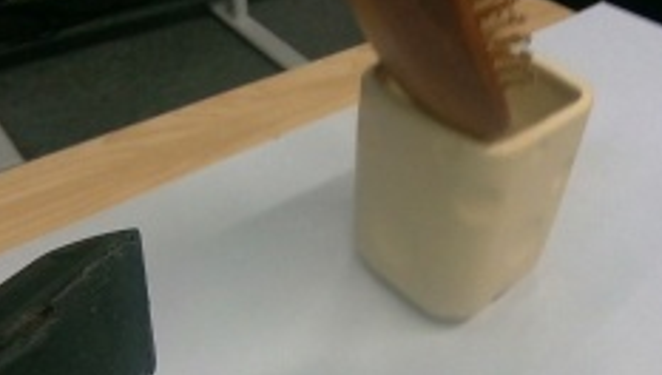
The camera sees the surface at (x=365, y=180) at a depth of 11.4 in.
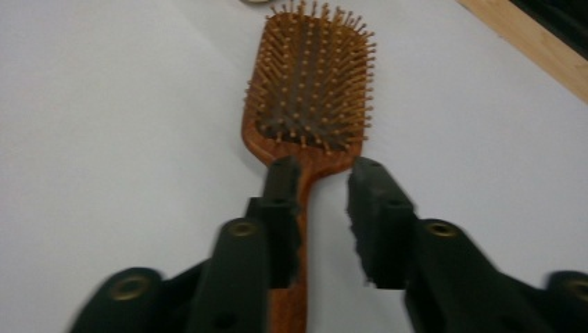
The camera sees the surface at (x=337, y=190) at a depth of 8.0 in.
